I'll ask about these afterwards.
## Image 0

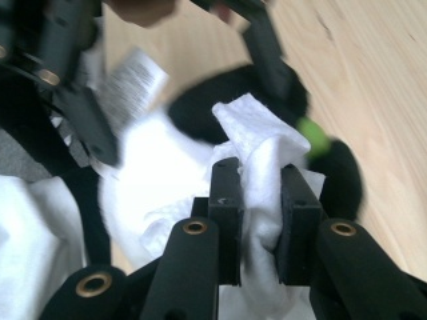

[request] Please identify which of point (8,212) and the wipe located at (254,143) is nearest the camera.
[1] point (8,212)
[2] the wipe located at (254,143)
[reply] 2
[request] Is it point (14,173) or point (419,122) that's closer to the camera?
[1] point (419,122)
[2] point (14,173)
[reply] 1
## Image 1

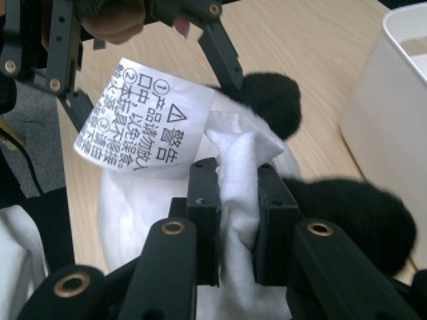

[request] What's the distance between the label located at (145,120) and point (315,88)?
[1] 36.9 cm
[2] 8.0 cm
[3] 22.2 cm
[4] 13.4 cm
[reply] 1
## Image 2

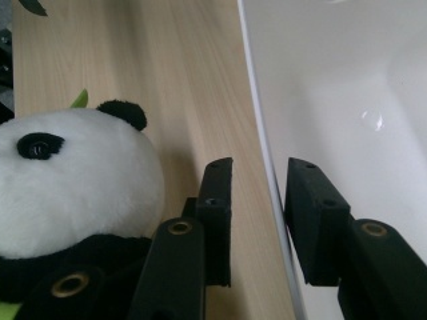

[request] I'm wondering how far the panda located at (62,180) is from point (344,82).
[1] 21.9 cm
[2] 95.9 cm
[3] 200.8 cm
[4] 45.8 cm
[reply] 1
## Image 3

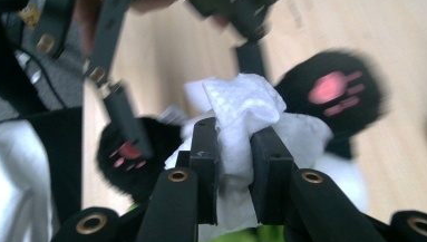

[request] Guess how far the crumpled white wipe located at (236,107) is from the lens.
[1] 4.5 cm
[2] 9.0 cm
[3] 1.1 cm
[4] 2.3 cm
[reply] 2
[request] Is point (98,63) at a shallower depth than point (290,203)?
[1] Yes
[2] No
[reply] 2
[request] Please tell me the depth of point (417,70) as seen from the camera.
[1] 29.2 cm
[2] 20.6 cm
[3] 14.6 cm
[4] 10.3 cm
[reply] 1
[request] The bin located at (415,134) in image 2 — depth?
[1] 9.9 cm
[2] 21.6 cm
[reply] 2
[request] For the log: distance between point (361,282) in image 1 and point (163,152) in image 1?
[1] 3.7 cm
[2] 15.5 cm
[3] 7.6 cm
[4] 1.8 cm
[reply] 3
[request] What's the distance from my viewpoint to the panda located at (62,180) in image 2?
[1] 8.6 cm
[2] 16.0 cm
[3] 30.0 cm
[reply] 2
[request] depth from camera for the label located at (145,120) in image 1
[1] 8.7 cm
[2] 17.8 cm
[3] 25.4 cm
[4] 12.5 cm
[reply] 4
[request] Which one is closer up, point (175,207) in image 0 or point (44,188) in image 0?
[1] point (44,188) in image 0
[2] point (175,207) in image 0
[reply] 2
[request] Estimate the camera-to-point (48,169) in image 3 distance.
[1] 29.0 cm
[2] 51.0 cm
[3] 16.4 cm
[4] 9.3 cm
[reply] 1
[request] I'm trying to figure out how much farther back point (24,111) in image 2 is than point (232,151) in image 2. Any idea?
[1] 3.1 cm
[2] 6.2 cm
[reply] 2
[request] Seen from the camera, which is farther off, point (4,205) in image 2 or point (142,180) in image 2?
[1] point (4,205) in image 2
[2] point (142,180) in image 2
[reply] 2
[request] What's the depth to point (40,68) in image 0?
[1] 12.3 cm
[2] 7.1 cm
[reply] 1
